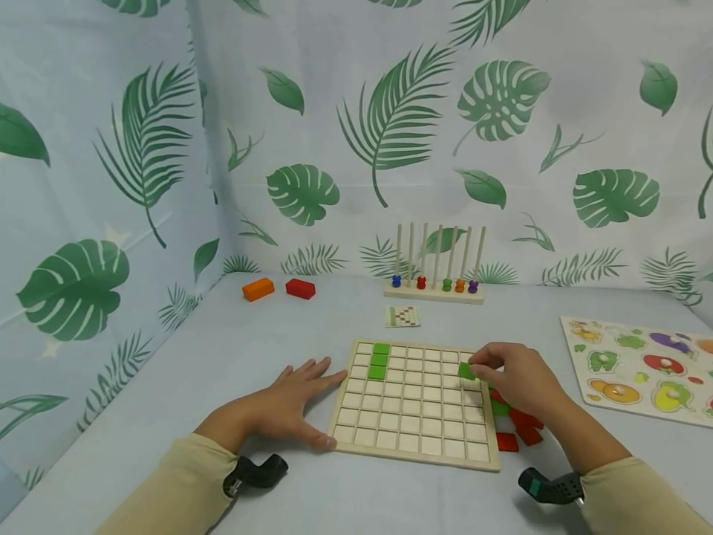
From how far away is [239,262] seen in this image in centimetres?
86.8

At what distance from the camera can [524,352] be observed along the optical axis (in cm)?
45.0

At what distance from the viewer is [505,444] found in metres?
0.455

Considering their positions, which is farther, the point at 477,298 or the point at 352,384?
the point at 477,298

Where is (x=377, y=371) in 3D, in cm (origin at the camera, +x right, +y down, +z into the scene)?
(3.5, 18.5, 57.6)

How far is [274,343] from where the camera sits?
64.8 centimetres

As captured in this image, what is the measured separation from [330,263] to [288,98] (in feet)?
1.255

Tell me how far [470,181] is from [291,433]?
0.543 meters

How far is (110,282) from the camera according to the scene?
0.493 meters

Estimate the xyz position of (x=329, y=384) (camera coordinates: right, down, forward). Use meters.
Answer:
(-0.040, 0.195, 0.541)

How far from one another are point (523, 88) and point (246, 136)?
19.08 inches

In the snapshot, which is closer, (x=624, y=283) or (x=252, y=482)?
(x=252, y=482)

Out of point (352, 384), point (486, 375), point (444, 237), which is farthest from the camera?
point (444, 237)

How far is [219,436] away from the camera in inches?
16.42

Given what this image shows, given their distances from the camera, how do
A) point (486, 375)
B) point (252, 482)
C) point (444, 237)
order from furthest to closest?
point (444, 237) > point (486, 375) > point (252, 482)

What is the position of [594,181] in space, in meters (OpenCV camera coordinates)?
(0.434, -0.174, 0.636)

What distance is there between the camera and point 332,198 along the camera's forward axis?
728 mm

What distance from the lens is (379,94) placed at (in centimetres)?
60.2

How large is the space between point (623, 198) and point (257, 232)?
72.1 centimetres

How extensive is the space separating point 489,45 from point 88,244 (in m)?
0.629

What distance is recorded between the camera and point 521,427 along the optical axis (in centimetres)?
47.8

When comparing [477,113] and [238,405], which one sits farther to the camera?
[477,113]

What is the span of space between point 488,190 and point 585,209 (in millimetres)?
193
